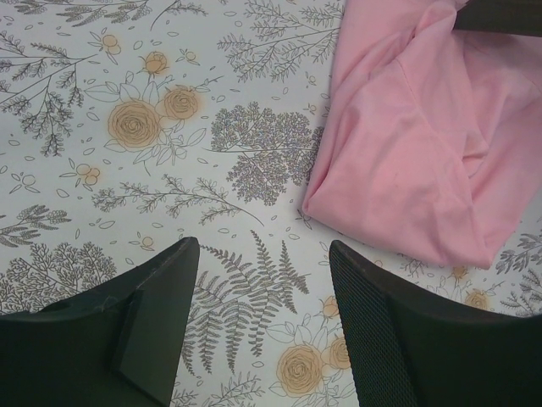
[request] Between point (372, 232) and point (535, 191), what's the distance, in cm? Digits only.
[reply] 20.0
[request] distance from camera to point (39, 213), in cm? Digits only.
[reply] 23.5
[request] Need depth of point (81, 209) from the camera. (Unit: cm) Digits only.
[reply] 24.3
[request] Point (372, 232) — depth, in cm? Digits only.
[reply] 27.2
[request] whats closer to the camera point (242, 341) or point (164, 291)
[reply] point (164, 291)
